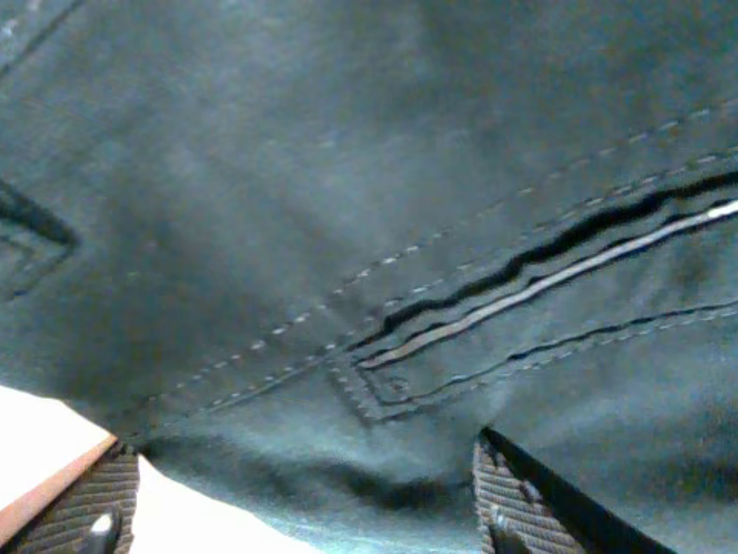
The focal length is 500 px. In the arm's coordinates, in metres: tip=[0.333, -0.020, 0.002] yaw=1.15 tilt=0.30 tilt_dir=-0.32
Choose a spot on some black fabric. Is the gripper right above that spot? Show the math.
Black fabric: pixel (314, 170)
Going straight down, the gripper lands at: (305, 446)
Offset right in the picture ~ 0.001 m
Offset up in the picture ~ 0.054 m
Picture right, in the arm's axes = (cos(yaw), sin(yaw)) = (cos(1.15), sin(1.15)) = (0.408, 0.913)
Picture up, in the arm's axes = (-sin(yaw), cos(yaw)) = (-0.913, 0.408)
Move = offset right * picture right + offset up * picture up = 0.001 * (0.408, 0.913) + 0.054 * (-0.913, 0.408) = (-0.049, 0.023) m
New position = tip + move = (0.333, -0.020) + (-0.049, 0.023) = (0.284, 0.003) m
Distance to move = sqrt((-0.049)**2 + 0.023**2) = 0.054 m
Lined up (within 0.02 m)? 0.054 >= 0.02, so no
